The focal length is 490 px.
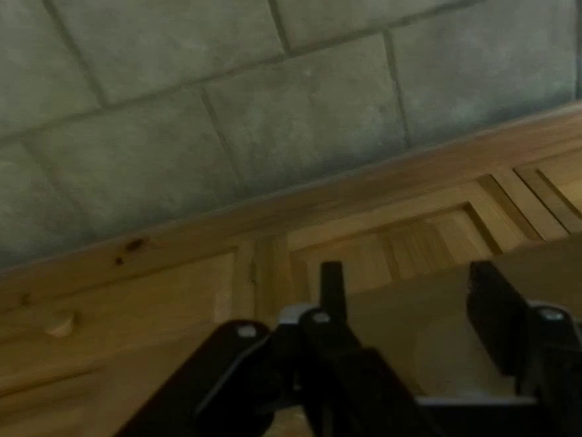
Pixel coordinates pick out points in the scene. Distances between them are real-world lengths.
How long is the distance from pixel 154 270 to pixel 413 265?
0.404 metres

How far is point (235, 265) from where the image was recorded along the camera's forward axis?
71.9 cm

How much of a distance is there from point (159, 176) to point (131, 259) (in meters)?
0.142

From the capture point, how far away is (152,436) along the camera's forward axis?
85 mm

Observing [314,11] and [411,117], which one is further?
[411,117]

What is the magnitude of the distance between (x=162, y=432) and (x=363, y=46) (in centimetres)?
69.2

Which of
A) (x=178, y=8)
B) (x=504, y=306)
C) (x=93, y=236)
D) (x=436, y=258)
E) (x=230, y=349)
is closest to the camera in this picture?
(x=230, y=349)

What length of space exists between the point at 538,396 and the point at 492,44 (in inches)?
28.25

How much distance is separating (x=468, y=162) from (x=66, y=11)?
0.603m

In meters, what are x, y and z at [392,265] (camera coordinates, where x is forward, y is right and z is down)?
(0.618, 0.131, 0.060)

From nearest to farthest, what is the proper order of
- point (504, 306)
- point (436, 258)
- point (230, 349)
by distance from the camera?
point (230, 349)
point (504, 306)
point (436, 258)

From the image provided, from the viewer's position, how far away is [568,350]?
3.90 inches

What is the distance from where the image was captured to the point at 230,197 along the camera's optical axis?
844 mm

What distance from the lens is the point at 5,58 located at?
0.707 metres

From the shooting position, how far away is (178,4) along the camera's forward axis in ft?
2.200

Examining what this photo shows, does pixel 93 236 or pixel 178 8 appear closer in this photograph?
pixel 178 8

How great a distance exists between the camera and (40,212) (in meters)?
0.853

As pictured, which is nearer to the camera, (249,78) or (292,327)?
(292,327)

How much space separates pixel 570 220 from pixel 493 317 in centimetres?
51.9

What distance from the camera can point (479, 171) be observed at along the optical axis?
70.7 cm

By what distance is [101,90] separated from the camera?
736 millimetres

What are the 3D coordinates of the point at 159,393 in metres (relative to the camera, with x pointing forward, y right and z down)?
(0.097, -0.026, 0.035)

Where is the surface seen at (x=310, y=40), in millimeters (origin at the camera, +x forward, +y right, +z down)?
(698, 29, -254)
